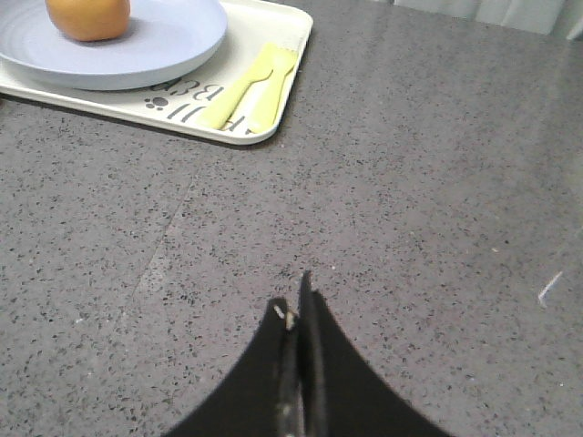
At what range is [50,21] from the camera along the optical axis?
0.464 meters

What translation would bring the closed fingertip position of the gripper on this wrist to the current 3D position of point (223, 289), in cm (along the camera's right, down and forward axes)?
(-4.2, 1.7, 15.1)

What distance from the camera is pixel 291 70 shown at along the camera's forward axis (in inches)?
17.58

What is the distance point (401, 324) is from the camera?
0.269 m

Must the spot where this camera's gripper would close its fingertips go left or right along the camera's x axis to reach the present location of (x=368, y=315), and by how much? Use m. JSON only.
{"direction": "right", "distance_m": 0.045}

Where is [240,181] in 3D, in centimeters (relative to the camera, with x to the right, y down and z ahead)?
(-3.6, -2.0, 33.3)

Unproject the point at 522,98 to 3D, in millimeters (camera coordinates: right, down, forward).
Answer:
(247, -115, 477)

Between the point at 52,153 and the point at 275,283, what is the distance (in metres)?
0.195

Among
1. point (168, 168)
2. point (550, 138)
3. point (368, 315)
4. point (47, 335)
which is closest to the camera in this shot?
point (47, 335)

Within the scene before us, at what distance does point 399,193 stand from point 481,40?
33.3 centimetres

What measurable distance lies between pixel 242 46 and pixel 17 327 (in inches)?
13.64

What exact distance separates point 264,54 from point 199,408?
0.437 meters

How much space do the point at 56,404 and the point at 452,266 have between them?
0.804 feet

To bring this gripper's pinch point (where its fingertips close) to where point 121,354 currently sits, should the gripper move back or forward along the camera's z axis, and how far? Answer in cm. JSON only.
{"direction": "forward", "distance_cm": 11.9}

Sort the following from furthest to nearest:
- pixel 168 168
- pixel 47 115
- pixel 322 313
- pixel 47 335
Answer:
pixel 47 115 → pixel 168 168 → pixel 47 335 → pixel 322 313

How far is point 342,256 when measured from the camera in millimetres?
298

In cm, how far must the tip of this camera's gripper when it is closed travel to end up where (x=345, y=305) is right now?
16.1

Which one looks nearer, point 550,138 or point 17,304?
point 17,304

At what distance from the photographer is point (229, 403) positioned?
7.0cm

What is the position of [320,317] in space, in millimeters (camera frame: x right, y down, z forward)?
(7, 24, 99)

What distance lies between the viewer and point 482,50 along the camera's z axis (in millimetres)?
548

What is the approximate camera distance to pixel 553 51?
57.2 centimetres

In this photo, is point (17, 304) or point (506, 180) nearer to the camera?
point (17, 304)

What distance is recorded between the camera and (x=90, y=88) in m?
0.371

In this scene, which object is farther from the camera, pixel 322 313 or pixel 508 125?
pixel 508 125

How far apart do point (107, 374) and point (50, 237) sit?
0.332ft

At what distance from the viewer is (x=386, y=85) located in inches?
18.20
